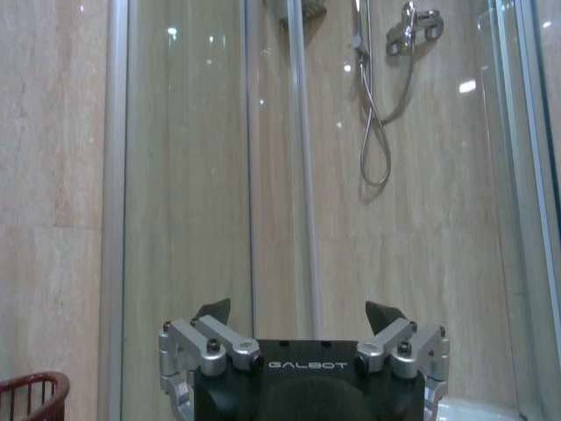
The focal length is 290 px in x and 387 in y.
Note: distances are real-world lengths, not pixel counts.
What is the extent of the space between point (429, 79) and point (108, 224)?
1.160 m

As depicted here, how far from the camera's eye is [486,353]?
92.2cm

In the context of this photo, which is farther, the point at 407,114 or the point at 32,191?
the point at 407,114

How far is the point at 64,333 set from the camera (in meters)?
0.548

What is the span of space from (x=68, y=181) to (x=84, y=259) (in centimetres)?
12.3

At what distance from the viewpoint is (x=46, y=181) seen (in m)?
0.556

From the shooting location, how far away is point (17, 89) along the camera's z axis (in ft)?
1.761

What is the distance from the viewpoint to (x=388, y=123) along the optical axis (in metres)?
1.180

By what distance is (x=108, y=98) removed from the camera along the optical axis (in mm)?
667

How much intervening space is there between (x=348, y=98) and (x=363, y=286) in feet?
2.016

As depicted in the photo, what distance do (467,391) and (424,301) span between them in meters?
0.240

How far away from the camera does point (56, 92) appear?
0.589 m

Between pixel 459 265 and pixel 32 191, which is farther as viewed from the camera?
pixel 459 265

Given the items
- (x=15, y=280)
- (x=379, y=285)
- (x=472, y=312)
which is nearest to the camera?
(x=15, y=280)

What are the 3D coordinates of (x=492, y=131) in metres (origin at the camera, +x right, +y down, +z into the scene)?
(0.712, -0.215, 0.980)

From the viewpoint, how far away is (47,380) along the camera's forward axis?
0.494m

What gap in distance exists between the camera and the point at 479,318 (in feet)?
3.093

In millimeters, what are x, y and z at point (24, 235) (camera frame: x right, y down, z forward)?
(-468, 28, 518)

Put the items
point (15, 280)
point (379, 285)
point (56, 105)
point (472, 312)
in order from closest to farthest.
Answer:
point (15, 280) → point (56, 105) → point (472, 312) → point (379, 285)

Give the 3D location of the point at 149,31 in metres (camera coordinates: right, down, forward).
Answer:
(-0.351, -0.359, 0.748)

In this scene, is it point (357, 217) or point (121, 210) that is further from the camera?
point (357, 217)

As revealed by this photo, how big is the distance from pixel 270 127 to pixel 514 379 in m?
1.036

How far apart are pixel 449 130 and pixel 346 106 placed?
0.413 m
